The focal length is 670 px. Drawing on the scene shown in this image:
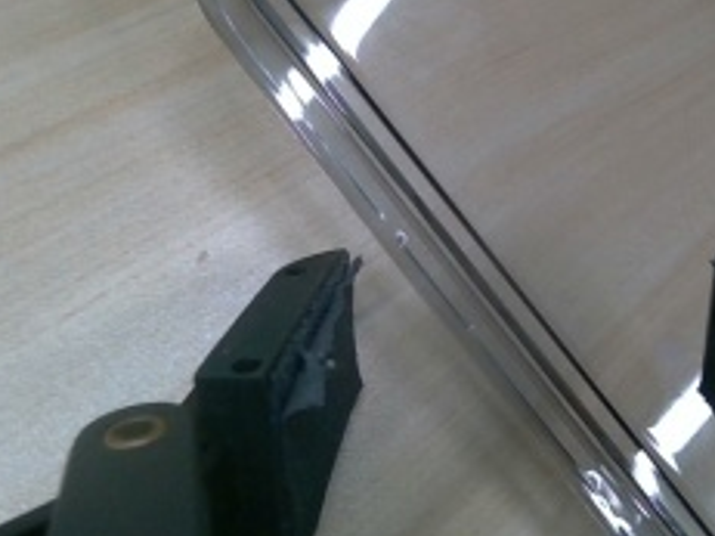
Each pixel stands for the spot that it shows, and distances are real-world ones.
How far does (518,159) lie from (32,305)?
0.293ft

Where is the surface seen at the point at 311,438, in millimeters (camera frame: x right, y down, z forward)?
(-5, 19, 77)

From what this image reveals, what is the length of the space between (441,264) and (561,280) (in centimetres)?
2.5

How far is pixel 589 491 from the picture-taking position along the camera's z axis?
0.367ft

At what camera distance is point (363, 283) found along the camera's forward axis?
11.9 cm

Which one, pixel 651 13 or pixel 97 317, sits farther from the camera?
pixel 651 13

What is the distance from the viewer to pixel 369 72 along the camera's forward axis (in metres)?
0.135

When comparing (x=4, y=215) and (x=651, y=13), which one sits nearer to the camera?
(x=4, y=215)

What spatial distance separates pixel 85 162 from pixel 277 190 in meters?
0.030

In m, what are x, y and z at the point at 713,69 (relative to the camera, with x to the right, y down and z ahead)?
(0.091, -0.051, 0.159)

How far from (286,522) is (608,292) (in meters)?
0.084

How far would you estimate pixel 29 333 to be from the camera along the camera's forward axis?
0.106 metres

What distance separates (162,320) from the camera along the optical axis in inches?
4.32

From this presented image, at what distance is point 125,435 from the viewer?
0.220 ft

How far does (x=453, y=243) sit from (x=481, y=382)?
0.087ft

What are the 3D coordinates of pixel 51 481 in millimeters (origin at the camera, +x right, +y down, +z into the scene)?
(-41, 29, 99)

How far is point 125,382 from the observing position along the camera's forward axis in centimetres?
10.5

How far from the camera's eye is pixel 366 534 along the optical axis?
0.339 ft

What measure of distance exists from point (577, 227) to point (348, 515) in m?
0.071

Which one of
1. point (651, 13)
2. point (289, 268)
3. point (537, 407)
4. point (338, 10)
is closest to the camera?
point (289, 268)

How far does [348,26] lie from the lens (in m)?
0.139

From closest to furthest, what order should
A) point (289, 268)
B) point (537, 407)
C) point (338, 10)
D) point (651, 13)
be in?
point (289, 268) < point (537, 407) < point (338, 10) < point (651, 13)

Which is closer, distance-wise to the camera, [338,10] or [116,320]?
[116,320]
